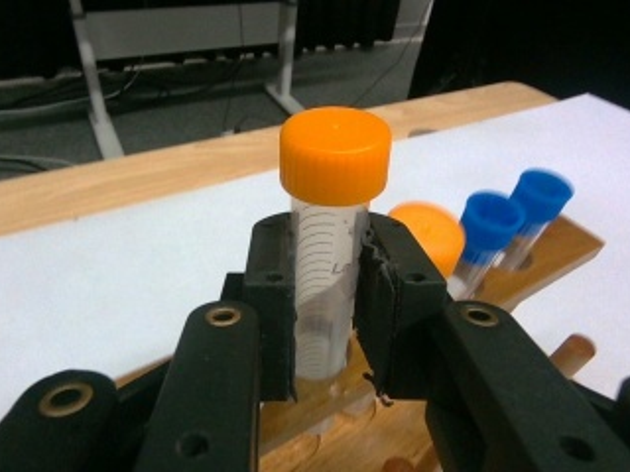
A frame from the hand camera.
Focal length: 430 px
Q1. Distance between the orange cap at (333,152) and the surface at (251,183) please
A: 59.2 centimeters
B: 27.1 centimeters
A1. B

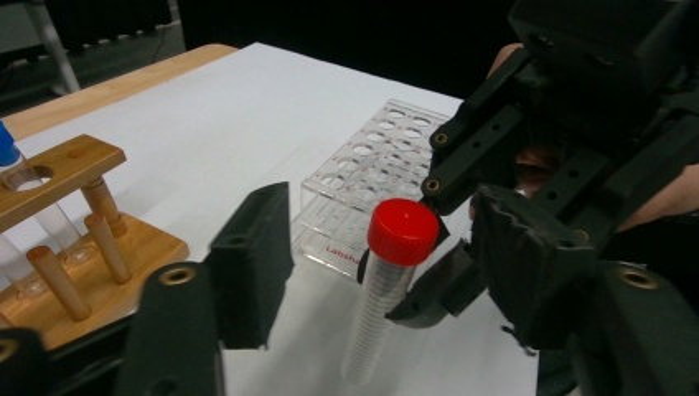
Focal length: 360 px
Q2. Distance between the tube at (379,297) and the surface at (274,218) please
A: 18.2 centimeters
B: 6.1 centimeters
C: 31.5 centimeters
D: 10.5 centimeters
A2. B

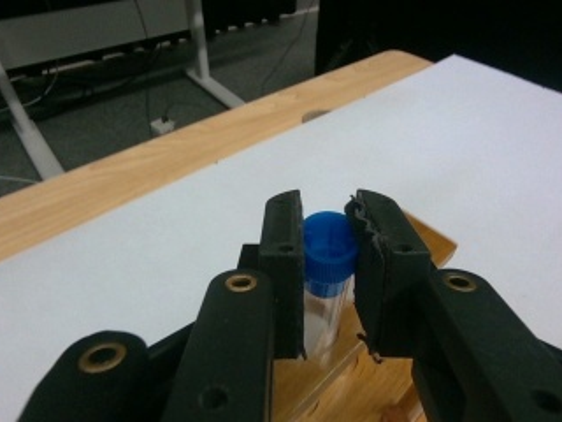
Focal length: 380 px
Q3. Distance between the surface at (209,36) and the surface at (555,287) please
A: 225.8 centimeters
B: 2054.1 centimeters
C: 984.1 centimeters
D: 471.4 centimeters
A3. A

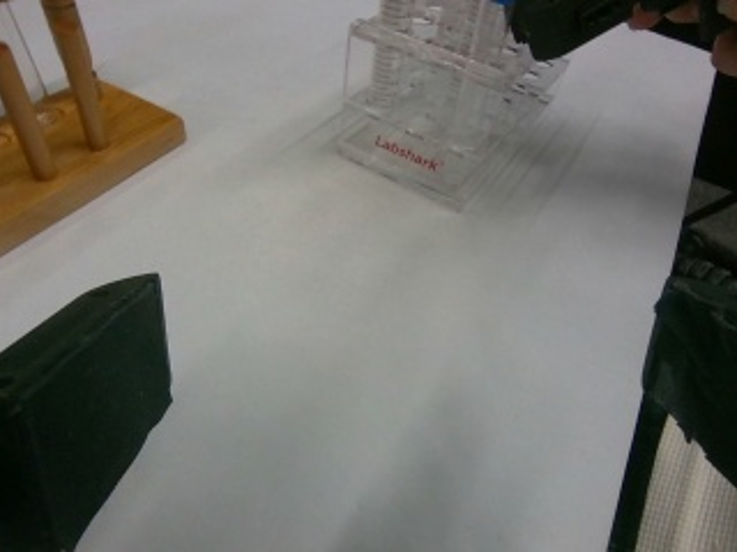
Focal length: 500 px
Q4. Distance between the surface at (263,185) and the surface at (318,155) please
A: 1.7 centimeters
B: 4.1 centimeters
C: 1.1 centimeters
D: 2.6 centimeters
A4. B

